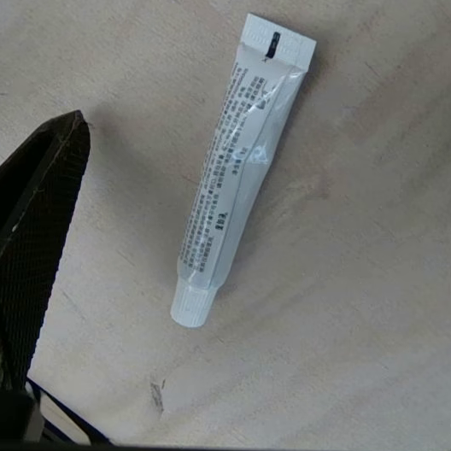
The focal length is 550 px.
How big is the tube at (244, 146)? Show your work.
Real size ≈ 7.4 cm
Edges: (188, 326), (282, 27)
Size in pixels = √((282 - 188)² + (326 - 27)²) = 313 px
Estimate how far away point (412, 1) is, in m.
0.117
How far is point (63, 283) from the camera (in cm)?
14.5
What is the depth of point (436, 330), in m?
0.140
